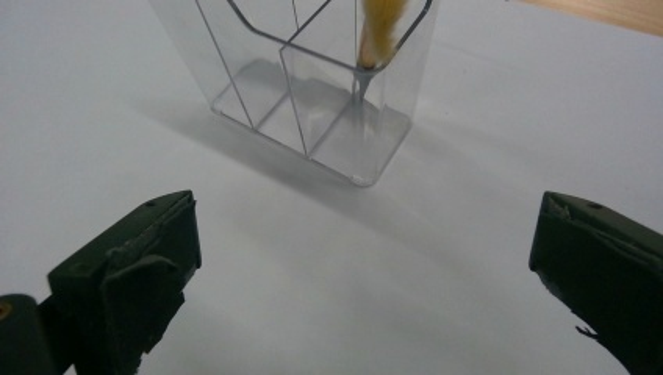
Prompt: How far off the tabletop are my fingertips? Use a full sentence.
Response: To bring its tips level with the tabletop, the hand must descend 7.1 centimeters.

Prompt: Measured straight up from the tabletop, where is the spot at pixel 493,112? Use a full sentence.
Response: Relative to the tabletop, the height of the spot at pixel 493,112 is 0.0 centimeters.

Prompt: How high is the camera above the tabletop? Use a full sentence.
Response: The camera is 17.4 centimeters above the tabletop.

